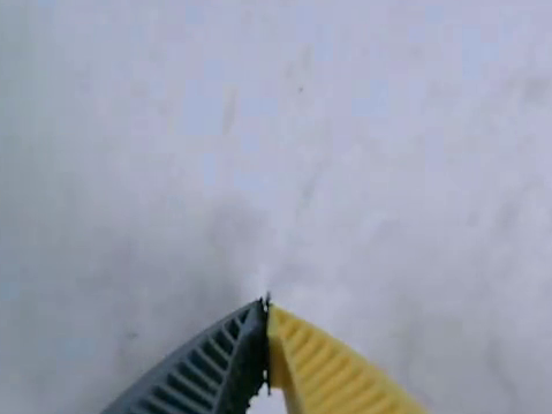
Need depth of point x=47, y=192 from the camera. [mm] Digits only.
149
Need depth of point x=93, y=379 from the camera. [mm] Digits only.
141
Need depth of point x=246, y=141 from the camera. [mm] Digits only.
151
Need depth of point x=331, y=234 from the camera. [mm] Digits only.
147
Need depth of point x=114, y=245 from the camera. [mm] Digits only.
147
